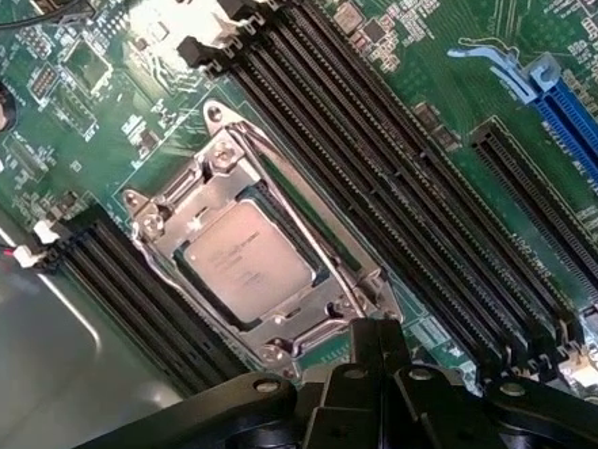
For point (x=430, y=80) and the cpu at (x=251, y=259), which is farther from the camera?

the cpu at (x=251, y=259)

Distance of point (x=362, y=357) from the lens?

5.1 inches

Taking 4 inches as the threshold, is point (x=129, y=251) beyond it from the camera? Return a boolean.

true

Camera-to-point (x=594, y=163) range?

5.4 inches

